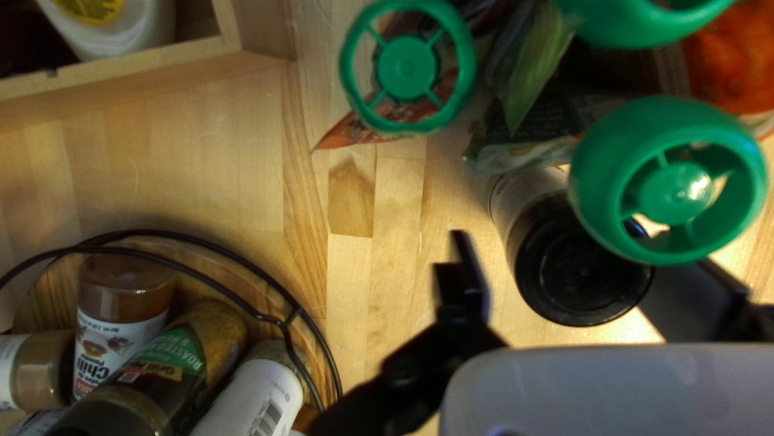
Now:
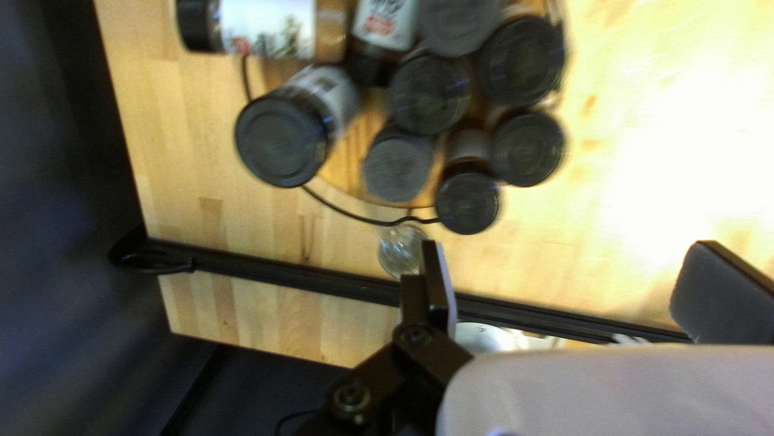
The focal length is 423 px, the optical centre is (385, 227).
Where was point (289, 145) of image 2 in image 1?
out of view
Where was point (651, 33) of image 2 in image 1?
hidden
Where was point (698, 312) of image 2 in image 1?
on the gripper
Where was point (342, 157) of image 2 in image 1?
out of view
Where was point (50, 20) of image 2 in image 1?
out of view
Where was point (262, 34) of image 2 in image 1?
out of view
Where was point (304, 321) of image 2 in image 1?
out of view
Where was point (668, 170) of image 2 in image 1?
out of view
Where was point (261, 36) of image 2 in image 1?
out of view
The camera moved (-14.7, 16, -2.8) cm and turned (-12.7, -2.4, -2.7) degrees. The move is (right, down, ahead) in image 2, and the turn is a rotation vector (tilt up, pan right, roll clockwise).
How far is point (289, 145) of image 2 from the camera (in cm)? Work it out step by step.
In image 1: out of view, so can't triangulate
Estimated depth ~ 24.3 cm
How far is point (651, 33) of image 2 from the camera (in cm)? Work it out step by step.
In image 1: hidden, so can't triangulate
Estimated depth ~ 31.2 cm
